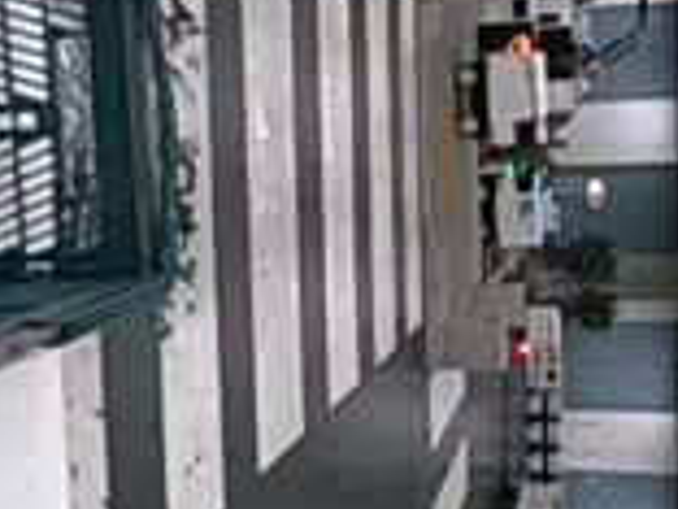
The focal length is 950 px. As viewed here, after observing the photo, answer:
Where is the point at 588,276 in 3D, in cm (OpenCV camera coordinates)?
(330.8, 28.6, 1258.9)

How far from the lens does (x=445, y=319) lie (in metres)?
6.912

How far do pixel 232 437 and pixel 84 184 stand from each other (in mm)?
2669

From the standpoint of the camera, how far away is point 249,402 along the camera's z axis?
3.270 meters

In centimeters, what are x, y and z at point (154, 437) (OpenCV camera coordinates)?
(-50.1, 49.4, 254.9)

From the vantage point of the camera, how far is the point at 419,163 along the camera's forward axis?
6.516 meters

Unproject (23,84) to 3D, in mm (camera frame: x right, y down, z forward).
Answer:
(-182, -98, 539)

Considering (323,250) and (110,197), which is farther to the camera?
(323,250)

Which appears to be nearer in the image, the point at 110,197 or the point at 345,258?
the point at 110,197

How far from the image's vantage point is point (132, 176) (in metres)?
0.528

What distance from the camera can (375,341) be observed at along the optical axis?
5.181 metres

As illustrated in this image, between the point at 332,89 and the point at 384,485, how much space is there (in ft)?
7.602

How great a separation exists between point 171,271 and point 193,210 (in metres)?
2.300

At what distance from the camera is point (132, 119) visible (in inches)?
20.55

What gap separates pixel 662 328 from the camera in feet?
40.715

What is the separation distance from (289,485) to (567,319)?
964.6 centimetres

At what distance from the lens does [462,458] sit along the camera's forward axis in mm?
8571

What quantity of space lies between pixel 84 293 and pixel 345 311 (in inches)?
160.79

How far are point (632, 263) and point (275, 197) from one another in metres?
9.749

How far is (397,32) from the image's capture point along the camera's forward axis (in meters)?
5.752
